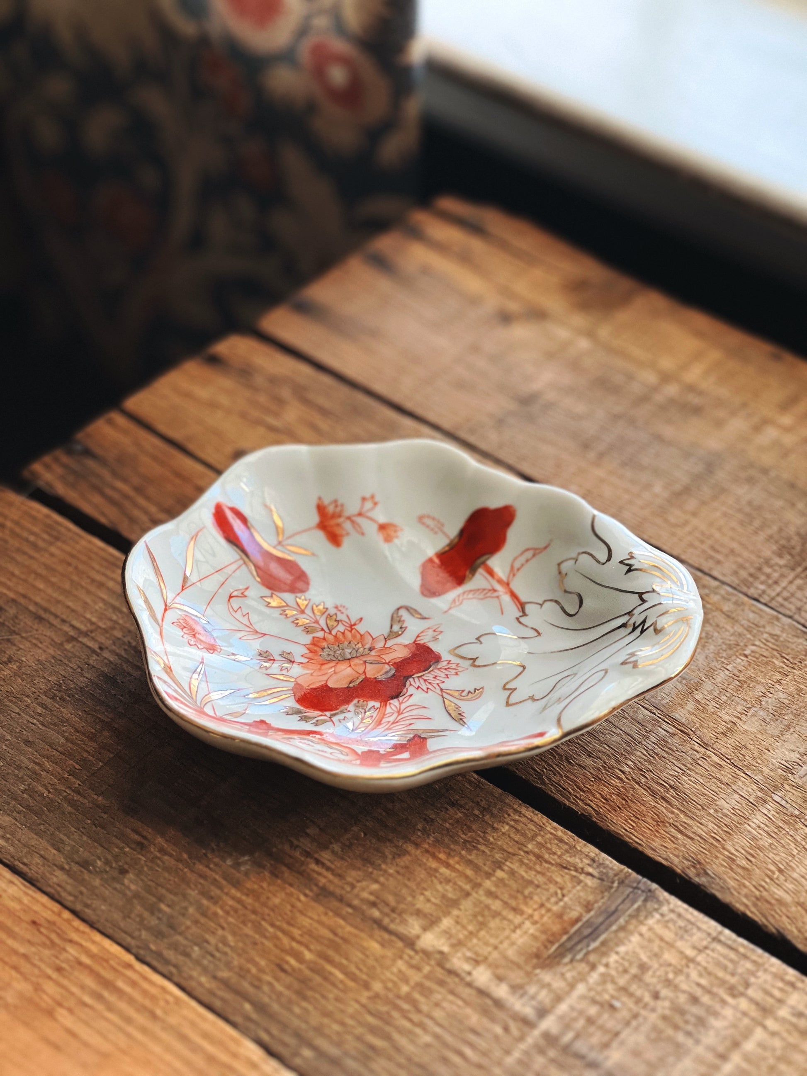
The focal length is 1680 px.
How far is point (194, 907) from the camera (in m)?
0.367
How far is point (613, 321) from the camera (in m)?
0.540
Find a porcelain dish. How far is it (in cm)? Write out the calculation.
Pixel: (399, 612)
Endpoints: (128, 599), (701, 621)
Apparent size = sqrt((701 - 128)^2 + (621 - 599)^2) = 573 px
True size: about 14.0 cm
Depth = focal length * true size / apparent size = 1680 * 14.0 / 573 = 41.0 cm
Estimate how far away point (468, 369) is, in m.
0.515
